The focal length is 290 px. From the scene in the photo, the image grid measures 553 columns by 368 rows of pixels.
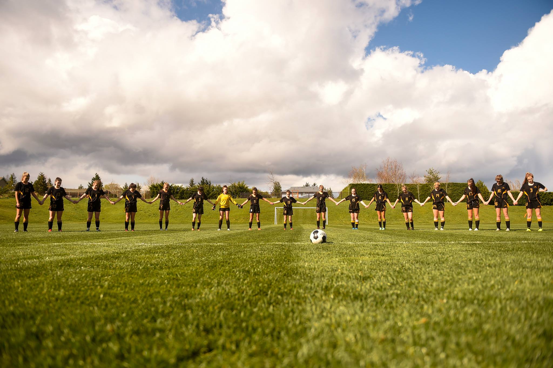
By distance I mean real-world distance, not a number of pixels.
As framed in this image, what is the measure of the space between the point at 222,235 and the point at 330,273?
7.54 meters

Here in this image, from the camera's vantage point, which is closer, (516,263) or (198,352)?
(198,352)

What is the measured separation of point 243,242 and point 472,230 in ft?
35.5

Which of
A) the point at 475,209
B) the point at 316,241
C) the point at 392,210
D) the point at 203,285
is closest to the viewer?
the point at 203,285

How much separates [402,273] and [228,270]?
6.81ft

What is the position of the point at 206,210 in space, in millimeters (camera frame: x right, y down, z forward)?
(-8192, 3141, 34156)

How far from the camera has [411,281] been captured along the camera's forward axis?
2.94 metres

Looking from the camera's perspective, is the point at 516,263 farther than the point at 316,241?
No

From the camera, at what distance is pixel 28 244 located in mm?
6664

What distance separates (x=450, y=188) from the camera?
45.5 m

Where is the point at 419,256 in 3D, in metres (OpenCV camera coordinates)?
(2.29, 1.15, 4.69)

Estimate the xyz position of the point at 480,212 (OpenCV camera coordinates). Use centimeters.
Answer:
(2280, 322, 3269)

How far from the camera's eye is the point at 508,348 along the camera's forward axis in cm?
147

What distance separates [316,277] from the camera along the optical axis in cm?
320

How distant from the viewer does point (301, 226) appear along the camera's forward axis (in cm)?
1980

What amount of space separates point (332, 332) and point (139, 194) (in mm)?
14533

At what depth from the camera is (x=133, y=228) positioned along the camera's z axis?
1412 cm

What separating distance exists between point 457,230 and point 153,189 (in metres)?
50.9

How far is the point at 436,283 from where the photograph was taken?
9.26 feet

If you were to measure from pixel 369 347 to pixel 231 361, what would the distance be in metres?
0.71

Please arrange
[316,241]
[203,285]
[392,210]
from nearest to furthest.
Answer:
[203,285], [316,241], [392,210]

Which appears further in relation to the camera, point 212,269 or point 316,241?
point 316,241

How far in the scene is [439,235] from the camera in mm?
9828
